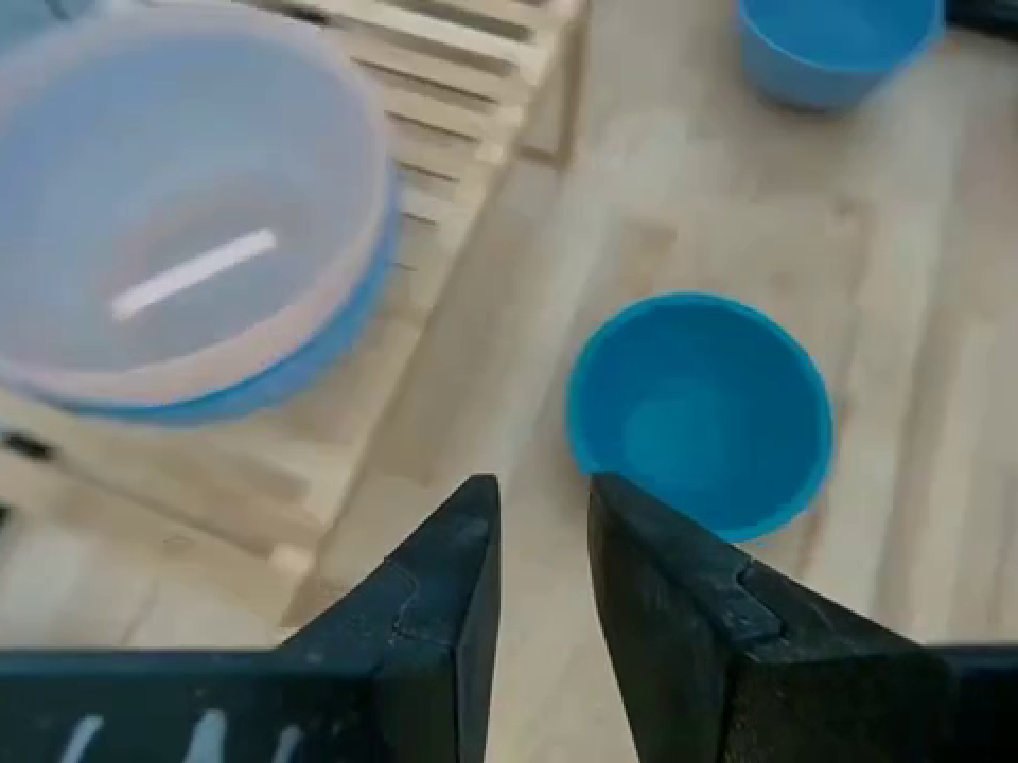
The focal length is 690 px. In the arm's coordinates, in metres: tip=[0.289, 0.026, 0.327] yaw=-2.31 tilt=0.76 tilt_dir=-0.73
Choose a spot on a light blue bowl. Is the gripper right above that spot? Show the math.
Light blue bowl: pixel (700, 416)
Spot straight below the gripper: (514, 640)
Gap right in the picture ~ 0.127 m
Gap up in the picture ~ 0.141 m
Picture right, in the arm's axes = (cos(yaw), sin(yaw)) = (cos(-2.31), sin(-2.31)) = (-0.674, -0.739)
Picture up, in the arm's axes = (-sin(yaw), cos(yaw)) = (0.739, -0.674)
Move = gap right * picture right + gap up * picture up = 0.127 * (-0.674, -0.739) + 0.141 * (0.739, -0.674) = (0.019, -0.189) m
Goal = tip + move = (0.289, 0.026) + (0.019, -0.189) = (0.308, -0.163) m
Length of the move = sqrt(0.019**2 + (-0.189)**2) = 0.190 m
Lined up (within 0.02 m)? 0.190 >= 0.02, so no
